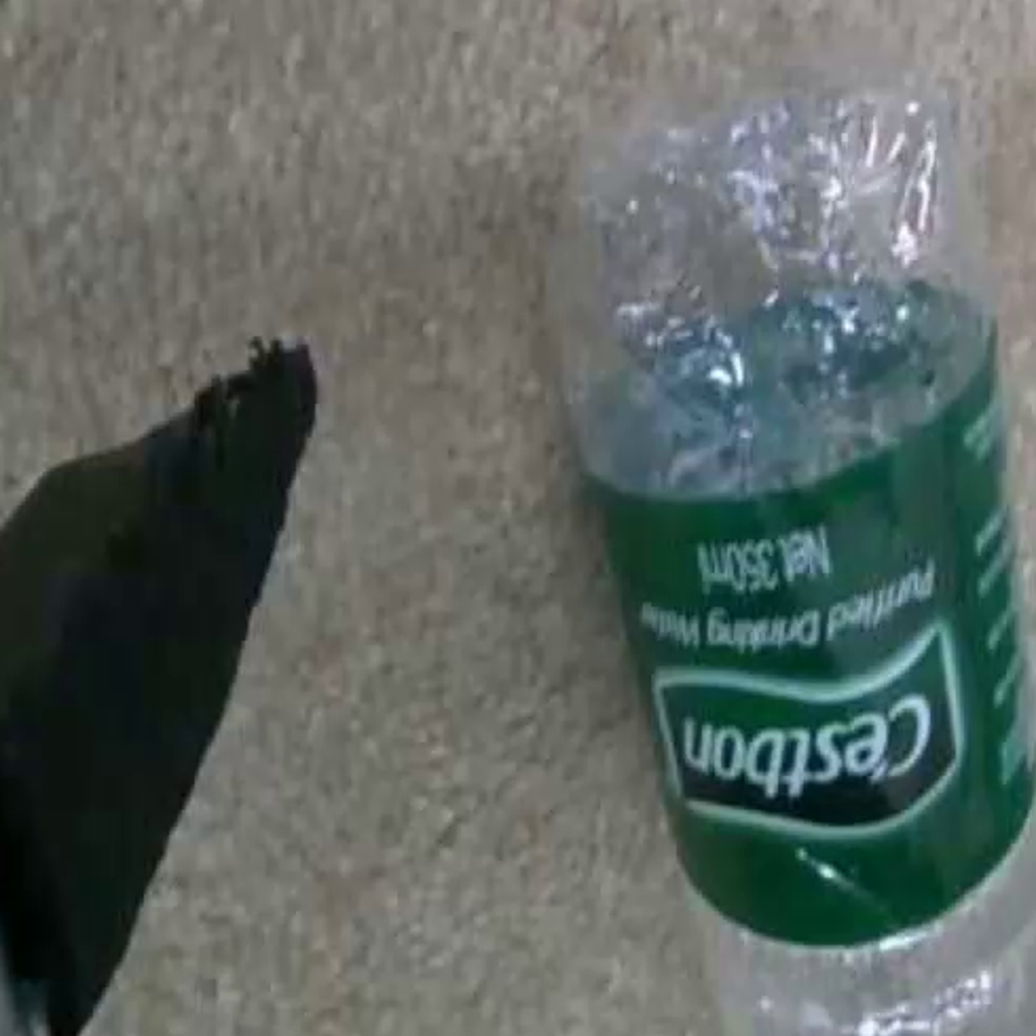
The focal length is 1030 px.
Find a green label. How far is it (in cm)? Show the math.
Position in the image: (823, 633)
Opposite edges: (651, 710), (1020, 624)
Apparent size = √((1020 − 651)² + (710 − 624)²) = 379 px
Physical size ≈ 5.4 cm
Distance = focal length × physical size ÷ apparent size = 1030 × 5.4 ÷ 379 = 14.7 cm
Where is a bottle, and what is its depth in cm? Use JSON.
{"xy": [774, 326], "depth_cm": 13.1}
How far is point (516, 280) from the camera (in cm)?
17.5
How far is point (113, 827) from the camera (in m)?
0.08
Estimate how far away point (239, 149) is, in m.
0.15
